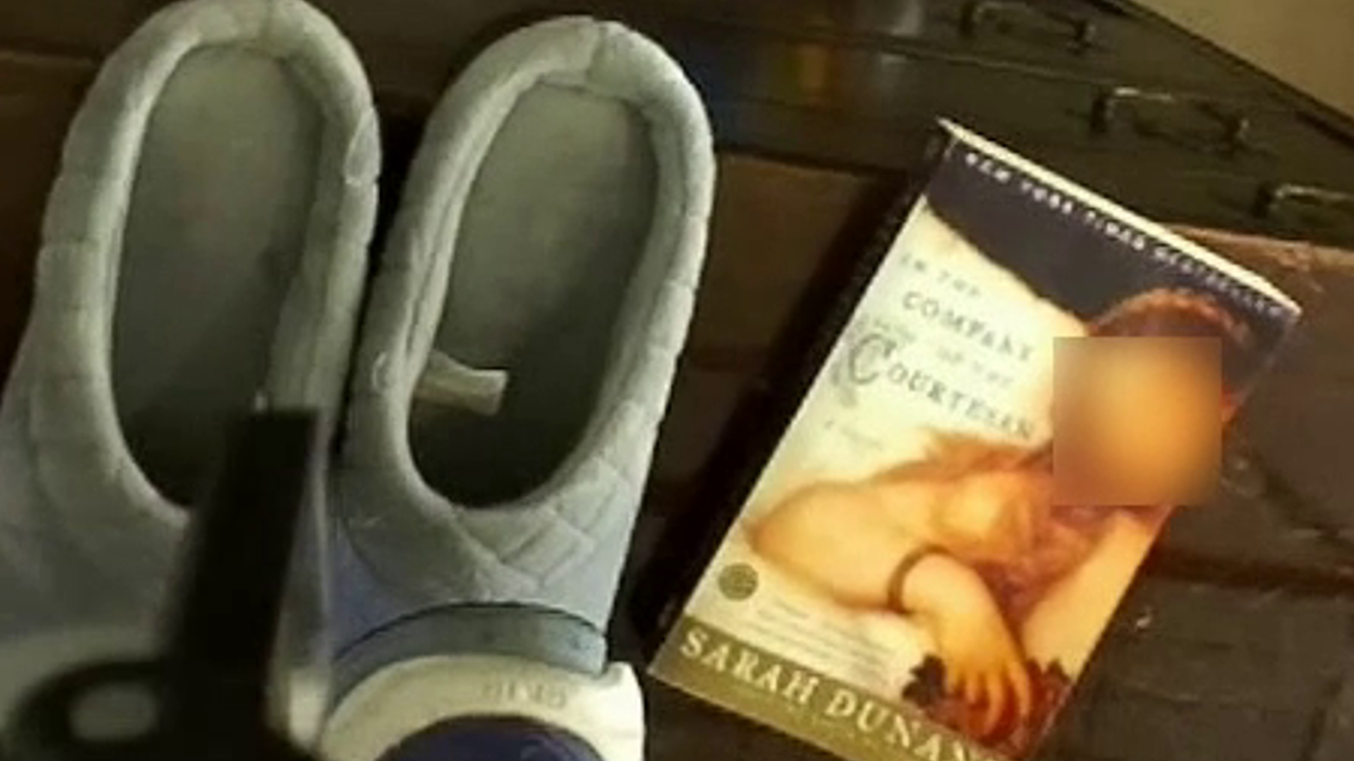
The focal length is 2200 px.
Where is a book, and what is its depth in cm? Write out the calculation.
Location: (1051, 344)
Edges: (830, 750), (1131, 212)
Size in pixels = sqrt((1131 - 830)**2 + (750 - 212)**2) = 616 px
True size ~ 20.5 cm
Distance from the camera = focal length * true size / size in pixels = 2200 * 20.5 / 616 = 73.2 cm
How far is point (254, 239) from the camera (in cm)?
64.0
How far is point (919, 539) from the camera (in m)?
0.716
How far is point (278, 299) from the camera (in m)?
0.646
